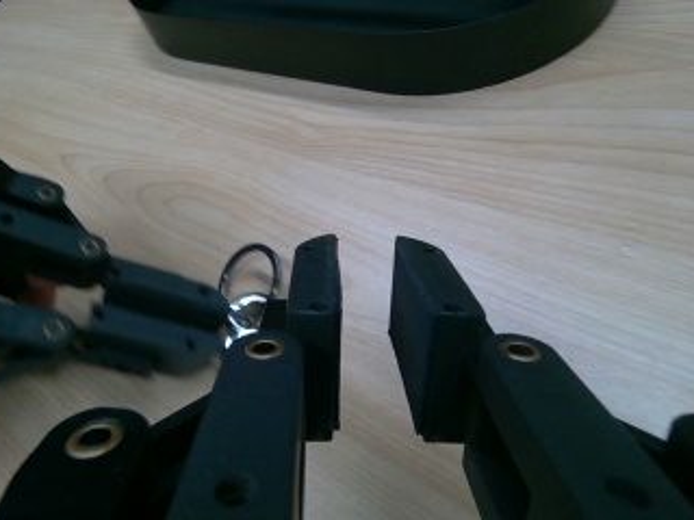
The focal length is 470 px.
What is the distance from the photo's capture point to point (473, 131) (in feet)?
0.623

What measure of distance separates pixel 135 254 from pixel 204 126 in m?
0.080

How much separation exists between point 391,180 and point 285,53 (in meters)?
0.098

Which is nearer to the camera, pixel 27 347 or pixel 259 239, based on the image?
pixel 27 347

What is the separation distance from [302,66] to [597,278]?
0.166 m

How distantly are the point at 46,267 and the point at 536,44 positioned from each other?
195 mm

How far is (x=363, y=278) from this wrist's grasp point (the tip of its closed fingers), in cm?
5.0

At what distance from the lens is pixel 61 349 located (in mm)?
123

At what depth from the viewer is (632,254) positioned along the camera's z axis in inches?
5.68

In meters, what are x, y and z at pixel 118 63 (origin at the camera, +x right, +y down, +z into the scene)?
(-0.154, -0.132, 0.310)

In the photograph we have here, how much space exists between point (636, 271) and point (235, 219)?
14.3 centimetres

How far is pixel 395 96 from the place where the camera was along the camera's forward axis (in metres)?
0.214

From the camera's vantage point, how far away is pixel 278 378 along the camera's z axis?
63 mm

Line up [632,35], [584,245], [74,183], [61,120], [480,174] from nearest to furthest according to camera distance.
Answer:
[584,245] < [480,174] < [632,35] < [74,183] < [61,120]

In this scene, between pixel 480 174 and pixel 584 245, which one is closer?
pixel 584 245

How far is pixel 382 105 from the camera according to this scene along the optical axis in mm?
212

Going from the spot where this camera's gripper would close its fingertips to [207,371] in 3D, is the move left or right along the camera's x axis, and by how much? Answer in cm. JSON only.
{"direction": "left", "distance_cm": 5.1}

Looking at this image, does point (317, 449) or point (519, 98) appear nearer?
point (317, 449)

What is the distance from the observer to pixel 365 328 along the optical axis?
0.497 ft

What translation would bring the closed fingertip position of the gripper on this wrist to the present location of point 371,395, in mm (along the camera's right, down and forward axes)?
(3, 33, 26)

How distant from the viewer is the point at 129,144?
24.9 centimetres

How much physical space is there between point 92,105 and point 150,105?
0.050m

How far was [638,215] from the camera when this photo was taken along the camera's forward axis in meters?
0.151

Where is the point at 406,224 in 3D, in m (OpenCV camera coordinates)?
(0.021, -0.013, 0.172)

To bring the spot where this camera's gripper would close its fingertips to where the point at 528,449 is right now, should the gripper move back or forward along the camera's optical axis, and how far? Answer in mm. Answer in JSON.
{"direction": "back", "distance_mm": 57}

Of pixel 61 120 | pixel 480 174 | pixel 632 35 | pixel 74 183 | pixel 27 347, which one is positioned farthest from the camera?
pixel 61 120

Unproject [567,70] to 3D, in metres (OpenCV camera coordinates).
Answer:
(0.090, -0.078, 0.196)
